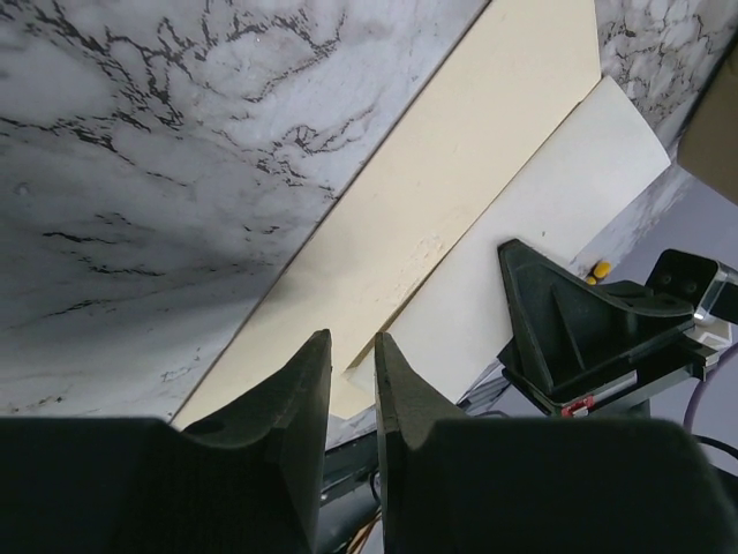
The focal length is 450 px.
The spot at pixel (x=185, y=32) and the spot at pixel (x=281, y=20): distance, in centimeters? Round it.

2 cm

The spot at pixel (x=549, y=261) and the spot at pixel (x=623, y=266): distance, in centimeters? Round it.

57 cm

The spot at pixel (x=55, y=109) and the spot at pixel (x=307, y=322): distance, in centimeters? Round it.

12 cm

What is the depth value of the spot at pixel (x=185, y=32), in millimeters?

78 mm

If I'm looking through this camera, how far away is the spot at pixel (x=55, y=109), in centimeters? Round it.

7 cm

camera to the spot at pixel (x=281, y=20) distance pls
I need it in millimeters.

88 mm

